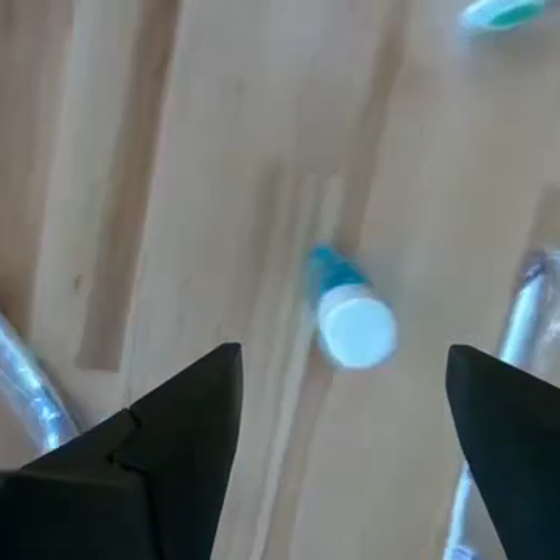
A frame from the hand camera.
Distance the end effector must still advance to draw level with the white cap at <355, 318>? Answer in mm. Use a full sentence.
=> For the fingertips to be even with the white cap at <355, 318>, the arm must advance 46 millimeters.
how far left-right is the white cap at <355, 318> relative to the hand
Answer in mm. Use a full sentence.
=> The TCP must translate sideways to align with the white cap at <355, 318>, by 7 millimeters to the right.
